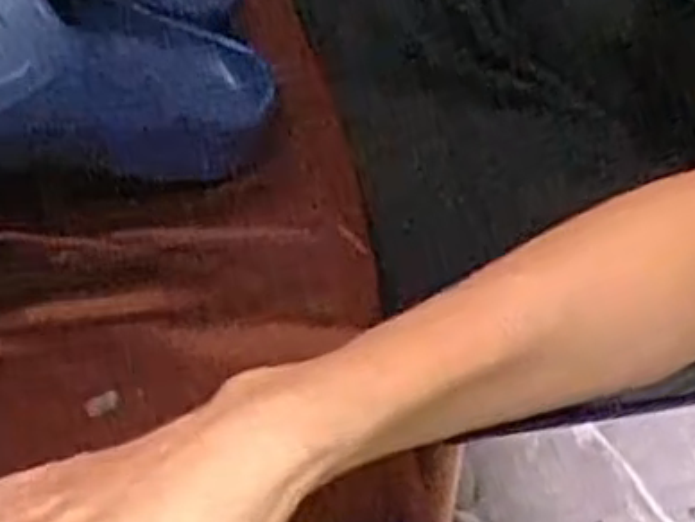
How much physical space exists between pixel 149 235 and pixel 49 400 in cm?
11.6

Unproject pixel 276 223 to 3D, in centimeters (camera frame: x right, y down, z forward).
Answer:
(-3.8, -2.1, 59.3)

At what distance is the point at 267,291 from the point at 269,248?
0.03 metres

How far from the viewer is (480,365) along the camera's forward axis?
365mm

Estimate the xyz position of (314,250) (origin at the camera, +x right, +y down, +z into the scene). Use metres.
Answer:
(-0.018, -0.006, 0.579)

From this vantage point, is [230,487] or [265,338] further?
[265,338]

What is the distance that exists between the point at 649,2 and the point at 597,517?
2.209 ft

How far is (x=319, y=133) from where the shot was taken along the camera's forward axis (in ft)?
2.11

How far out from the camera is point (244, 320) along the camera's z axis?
0.54m

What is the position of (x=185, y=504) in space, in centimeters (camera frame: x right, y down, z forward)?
(-4.6, 6.9, 31.4)

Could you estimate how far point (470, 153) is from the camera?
2.286 ft

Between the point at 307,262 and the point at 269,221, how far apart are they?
0.127ft

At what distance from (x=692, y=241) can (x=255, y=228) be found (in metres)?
0.26

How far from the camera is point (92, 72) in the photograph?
0.55 metres

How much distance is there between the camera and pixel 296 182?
0.63 meters

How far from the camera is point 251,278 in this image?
1.853 feet

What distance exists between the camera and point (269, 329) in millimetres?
532

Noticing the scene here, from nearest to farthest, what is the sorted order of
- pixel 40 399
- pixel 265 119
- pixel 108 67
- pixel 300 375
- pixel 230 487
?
pixel 230 487, pixel 300 375, pixel 40 399, pixel 108 67, pixel 265 119

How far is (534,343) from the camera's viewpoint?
0.38 metres

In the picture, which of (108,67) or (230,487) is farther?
(108,67)

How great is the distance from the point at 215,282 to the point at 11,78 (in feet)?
0.46

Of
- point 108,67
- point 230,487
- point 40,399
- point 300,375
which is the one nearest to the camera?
point 230,487

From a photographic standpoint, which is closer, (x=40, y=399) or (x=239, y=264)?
(x=40, y=399)
